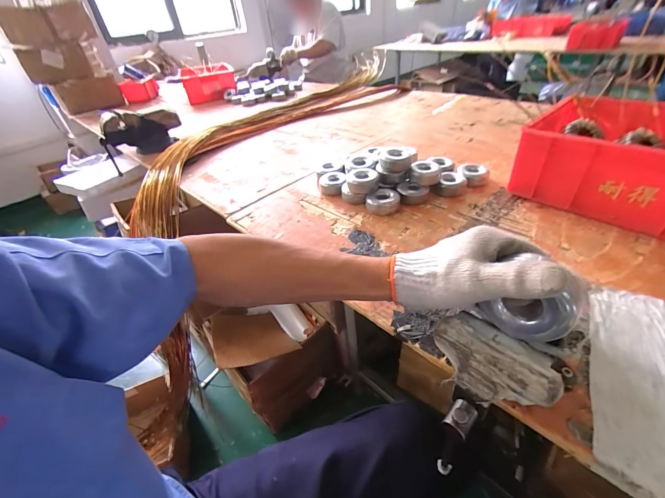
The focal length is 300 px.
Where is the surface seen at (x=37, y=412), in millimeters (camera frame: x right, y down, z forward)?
(-198, 110, 203)

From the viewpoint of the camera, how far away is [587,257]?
51.1 cm

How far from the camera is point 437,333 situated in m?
0.30

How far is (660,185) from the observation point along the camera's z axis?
1.608 ft

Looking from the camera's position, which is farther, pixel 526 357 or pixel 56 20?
pixel 56 20

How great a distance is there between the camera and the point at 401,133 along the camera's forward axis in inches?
40.95

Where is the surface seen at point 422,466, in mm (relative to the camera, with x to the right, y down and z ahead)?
(263, 638, 888)

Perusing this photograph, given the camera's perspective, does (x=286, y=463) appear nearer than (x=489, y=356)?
No

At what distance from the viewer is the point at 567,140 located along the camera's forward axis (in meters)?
0.54

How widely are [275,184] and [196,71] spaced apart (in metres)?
1.59

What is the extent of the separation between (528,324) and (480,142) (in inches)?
31.52

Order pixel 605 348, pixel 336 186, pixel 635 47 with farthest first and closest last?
1. pixel 635 47
2. pixel 336 186
3. pixel 605 348

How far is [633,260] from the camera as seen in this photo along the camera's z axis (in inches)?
19.37

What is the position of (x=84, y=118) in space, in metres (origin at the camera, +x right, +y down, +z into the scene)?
(-1.474, -0.776, 1.803)

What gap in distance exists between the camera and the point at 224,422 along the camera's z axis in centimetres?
104.8

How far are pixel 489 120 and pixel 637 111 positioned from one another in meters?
0.46

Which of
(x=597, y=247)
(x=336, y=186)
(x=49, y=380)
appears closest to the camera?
(x=49, y=380)

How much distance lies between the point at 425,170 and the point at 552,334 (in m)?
0.50

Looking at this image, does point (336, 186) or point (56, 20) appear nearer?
point (336, 186)

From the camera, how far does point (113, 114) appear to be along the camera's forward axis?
107.2 cm

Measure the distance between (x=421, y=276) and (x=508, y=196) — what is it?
0.51m

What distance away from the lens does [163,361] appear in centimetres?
126.6

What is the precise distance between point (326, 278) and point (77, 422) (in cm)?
22.2
